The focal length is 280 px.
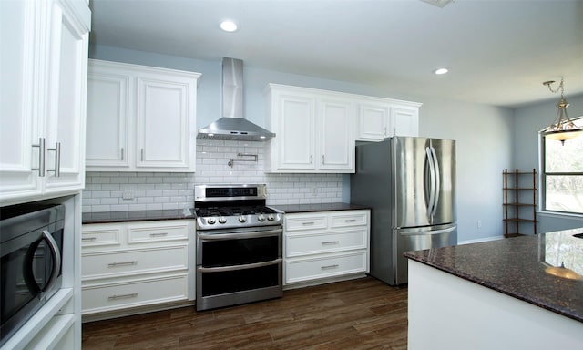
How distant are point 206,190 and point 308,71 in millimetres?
1971

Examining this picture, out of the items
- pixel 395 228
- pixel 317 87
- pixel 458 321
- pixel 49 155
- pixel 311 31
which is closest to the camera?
pixel 49 155

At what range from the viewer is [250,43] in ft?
9.26

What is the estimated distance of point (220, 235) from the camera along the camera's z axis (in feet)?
8.48

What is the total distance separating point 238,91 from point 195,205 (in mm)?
1395

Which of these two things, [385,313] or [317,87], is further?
[317,87]

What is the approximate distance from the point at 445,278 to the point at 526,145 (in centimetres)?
563

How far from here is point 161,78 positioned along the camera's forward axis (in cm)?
275

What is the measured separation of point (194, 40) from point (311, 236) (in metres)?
2.37

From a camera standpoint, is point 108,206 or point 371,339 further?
point 108,206

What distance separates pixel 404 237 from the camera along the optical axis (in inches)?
126

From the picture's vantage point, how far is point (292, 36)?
2682 mm

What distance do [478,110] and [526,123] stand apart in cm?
104

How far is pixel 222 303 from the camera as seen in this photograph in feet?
8.62

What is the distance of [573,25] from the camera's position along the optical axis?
2.47 meters

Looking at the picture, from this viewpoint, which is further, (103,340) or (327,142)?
(327,142)

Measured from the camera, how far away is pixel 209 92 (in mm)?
3279

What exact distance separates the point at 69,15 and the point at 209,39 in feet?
5.77

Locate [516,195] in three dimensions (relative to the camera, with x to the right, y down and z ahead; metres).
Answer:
(4.38, 0.40, 5.45)

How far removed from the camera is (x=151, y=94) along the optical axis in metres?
2.72

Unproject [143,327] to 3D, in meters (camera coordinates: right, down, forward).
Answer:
(-1.23, 1.26, 2.32)

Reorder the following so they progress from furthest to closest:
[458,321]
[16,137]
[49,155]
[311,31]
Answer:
[311,31], [458,321], [49,155], [16,137]

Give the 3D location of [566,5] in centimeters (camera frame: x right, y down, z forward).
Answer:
(213, -131, 217)
